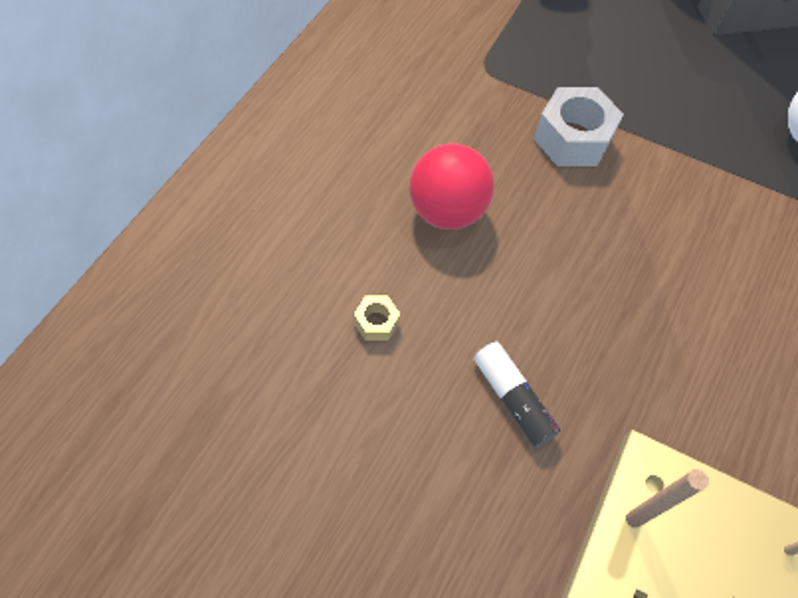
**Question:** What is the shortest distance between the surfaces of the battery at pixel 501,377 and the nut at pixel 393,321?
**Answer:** about 41 mm

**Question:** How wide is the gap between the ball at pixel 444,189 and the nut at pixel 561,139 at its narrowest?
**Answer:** about 49 mm

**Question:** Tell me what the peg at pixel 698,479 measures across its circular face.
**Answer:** about 7 mm

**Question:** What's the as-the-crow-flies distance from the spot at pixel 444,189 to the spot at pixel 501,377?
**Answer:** about 94 mm

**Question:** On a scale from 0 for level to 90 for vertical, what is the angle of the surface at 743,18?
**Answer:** about 90°

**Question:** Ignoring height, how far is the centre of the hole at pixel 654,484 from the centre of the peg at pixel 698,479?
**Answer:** about 19 mm

